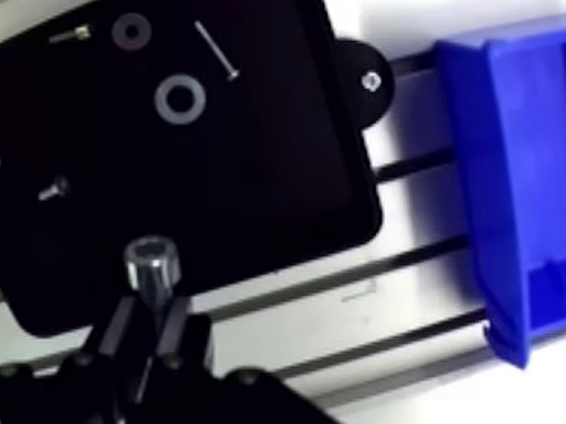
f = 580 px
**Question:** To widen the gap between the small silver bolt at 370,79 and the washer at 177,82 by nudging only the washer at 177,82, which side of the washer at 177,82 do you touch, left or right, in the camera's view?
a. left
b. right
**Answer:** b

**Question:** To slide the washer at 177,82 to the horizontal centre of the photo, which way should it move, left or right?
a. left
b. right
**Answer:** b

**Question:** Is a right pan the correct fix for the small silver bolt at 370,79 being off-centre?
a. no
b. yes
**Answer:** b

